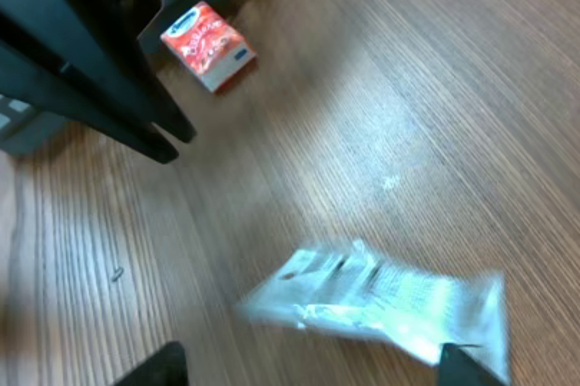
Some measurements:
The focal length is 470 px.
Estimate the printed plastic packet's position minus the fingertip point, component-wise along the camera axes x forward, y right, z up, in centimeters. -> (19.3, 4.3, -3.2)
